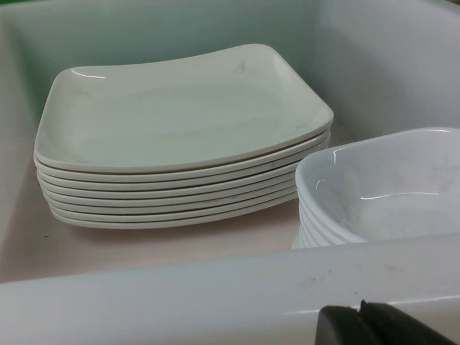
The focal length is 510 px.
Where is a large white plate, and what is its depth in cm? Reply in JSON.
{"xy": [208, 110], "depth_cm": 47.9}
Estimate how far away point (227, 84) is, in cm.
51.7
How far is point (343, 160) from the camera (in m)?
0.285
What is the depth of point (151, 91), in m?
0.525
